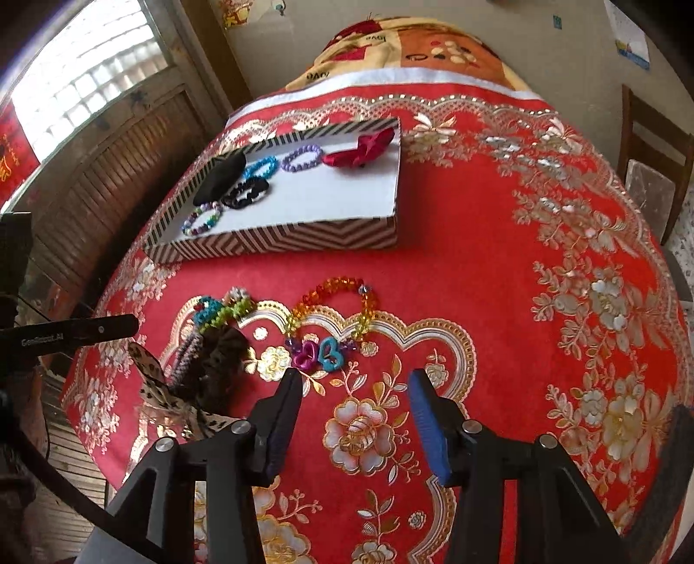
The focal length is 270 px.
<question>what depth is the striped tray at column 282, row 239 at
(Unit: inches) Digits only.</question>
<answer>8.8</answer>
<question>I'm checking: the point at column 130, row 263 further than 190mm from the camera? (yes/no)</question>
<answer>yes</answer>
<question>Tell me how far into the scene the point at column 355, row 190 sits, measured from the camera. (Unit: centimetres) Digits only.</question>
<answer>27.2</answer>
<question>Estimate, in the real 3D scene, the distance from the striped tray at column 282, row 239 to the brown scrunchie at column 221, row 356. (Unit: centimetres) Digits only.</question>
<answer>11.2</answer>
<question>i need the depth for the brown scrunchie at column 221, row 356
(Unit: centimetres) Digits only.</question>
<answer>17.7</answer>
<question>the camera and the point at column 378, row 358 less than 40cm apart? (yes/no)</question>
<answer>yes</answer>
